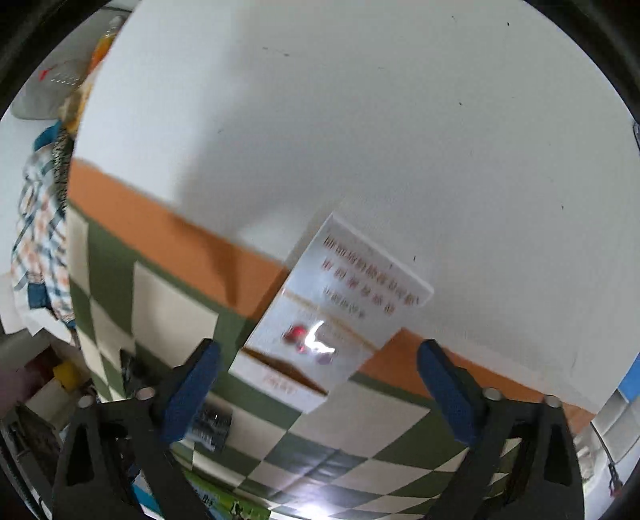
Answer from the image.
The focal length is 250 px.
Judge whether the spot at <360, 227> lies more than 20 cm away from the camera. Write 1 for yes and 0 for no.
0
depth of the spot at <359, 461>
It's roughly 15.0 cm from the lens.
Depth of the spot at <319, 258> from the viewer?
Somewhere near 10.1 cm.
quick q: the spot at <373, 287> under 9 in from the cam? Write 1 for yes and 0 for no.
1
